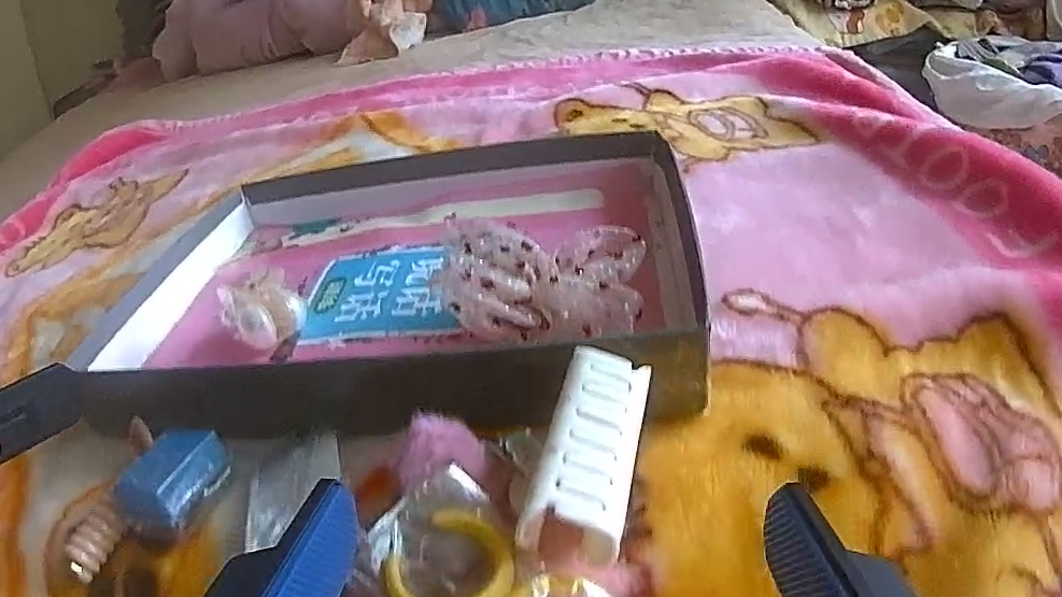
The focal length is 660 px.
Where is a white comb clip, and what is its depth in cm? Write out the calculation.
Position in the image: (586, 468)
Endpoints: (544, 443), (634, 471)
Span in the image = sqrt((634 - 544)^2 + (471 - 443)^2) = 94 px
Real span: about 2.7 cm
Distance from the camera = focal length * real span / span in the image = 660 * 2.7 / 94 = 19.0 cm
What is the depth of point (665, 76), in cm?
61.9
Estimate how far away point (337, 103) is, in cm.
71.5
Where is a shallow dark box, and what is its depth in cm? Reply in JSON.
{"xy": [491, 385], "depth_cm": 23.6}
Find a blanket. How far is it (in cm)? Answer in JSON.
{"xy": [993, 389], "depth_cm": 23.5}
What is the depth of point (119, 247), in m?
0.473
